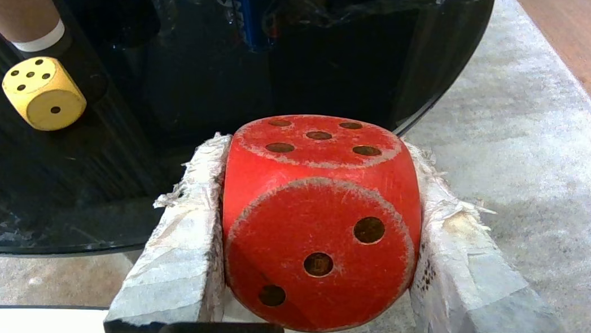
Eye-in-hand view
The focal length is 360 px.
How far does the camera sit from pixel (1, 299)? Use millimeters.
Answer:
674 mm
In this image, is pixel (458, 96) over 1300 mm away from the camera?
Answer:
no
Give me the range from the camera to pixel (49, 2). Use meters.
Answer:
0.389 m
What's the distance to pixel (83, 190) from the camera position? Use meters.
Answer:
0.305 m
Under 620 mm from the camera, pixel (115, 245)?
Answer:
yes
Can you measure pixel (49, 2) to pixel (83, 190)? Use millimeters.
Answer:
235 mm
